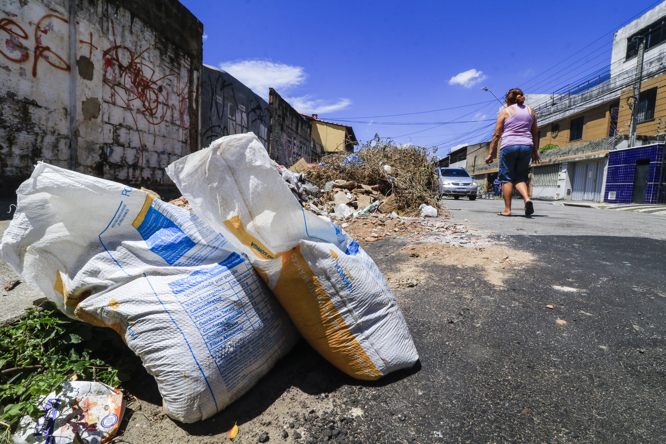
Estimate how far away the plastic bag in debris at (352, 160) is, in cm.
585.5
